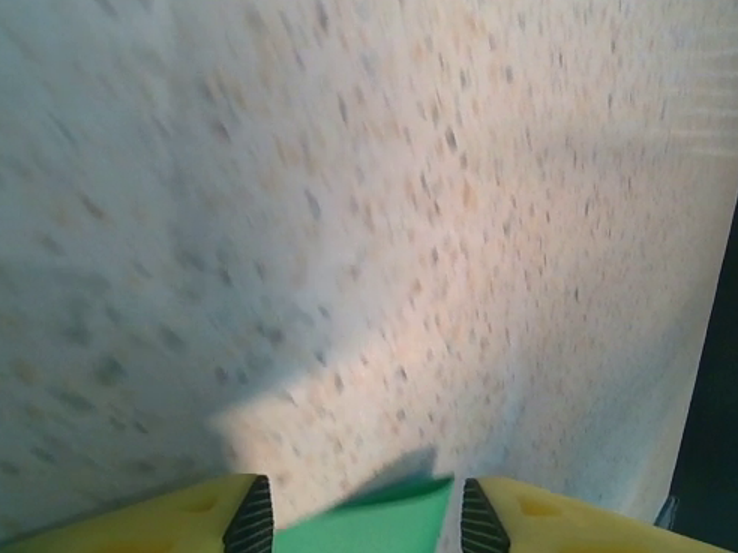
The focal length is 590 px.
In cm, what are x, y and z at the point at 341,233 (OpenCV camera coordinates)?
(-0.5, -0.8, 10.5)

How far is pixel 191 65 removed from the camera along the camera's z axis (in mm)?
74

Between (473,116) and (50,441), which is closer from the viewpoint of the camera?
(50,441)

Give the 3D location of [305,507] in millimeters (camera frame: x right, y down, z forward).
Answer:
(-12, 45, 113)

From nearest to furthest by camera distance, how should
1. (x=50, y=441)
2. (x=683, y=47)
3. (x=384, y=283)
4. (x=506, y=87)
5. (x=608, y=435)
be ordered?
(x=50, y=441)
(x=384, y=283)
(x=506, y=87)
(x=683, y=47)
(x=608, y=435)

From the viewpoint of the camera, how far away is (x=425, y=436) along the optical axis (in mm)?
146

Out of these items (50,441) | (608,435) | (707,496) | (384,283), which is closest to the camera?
(50,441)

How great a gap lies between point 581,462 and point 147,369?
0.820 feet

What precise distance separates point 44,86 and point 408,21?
68mm

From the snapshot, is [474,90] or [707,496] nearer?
[474,90]

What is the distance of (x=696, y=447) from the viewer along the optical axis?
24.04 inches

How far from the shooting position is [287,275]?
0.315 feet

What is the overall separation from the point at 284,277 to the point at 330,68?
35mm

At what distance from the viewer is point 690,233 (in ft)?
1.233

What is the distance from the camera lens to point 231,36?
0.257 feet

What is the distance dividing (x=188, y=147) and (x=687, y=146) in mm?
311

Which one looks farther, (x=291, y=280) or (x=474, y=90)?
(x=474, y=90)

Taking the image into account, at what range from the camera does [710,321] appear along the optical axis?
23.08 inches

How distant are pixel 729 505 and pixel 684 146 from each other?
0.473 metres

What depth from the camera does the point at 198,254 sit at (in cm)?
8.1

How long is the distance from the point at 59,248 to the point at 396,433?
9.0 cm

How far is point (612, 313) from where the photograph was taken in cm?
26.4

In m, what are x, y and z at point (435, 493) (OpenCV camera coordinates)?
(0.018, 0.057, 0.153)
